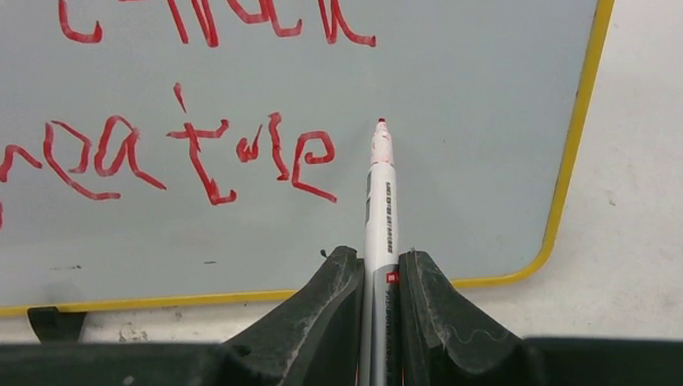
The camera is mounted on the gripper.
[request] Between the point at (269, 162) and the marker near (379, 212), what's the distance?
[reply] ~82 millimetres
[request] Find the depth of the marker near (379, 212).
[reply] ~152 millimetres
[request] i need the depth for the point at (587, 66)
[reply] ~193 millimetres
